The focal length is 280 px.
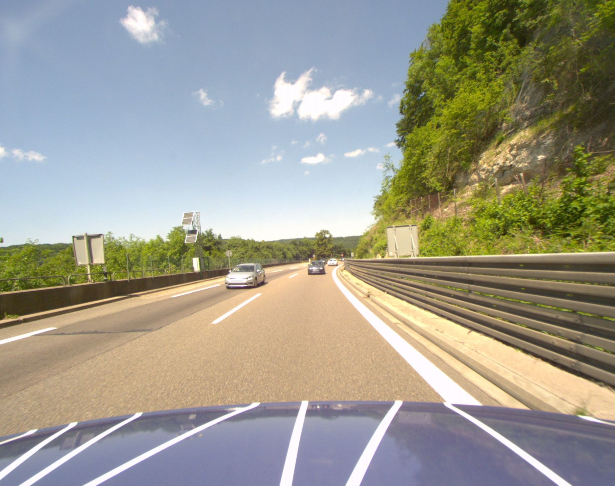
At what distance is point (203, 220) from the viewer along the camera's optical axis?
86.7 ft

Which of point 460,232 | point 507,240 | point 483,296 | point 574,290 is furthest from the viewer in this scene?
point 460,232

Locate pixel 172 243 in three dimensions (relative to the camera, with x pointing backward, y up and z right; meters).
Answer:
(-31.93, -0.12, -15.59)

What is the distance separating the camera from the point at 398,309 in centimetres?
798

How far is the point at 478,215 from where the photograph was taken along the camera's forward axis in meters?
12.9

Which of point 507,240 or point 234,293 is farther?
point 234,293

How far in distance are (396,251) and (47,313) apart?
12652 mm

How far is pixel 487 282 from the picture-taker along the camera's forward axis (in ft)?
14.1

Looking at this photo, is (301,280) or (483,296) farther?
(301,280)

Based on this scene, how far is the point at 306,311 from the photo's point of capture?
875 cm

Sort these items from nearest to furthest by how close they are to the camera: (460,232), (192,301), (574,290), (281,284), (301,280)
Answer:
(574,290) < (192,301) < (460,232) < (281,284) < (301,280)

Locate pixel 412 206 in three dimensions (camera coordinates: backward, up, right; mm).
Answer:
(-24236, 3038, 9056)

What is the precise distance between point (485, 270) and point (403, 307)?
13.9ft

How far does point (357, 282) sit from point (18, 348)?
572 inches

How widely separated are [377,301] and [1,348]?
988 centimetres

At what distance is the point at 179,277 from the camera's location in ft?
62.3

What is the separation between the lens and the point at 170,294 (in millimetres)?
14678

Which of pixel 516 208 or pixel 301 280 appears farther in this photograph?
pixel 301 280

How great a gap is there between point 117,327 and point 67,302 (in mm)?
4213

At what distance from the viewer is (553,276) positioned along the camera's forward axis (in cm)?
312

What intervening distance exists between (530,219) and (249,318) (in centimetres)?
965

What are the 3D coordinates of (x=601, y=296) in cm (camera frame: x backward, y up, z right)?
(-261, -51, 277)

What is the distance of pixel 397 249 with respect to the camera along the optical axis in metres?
11.2
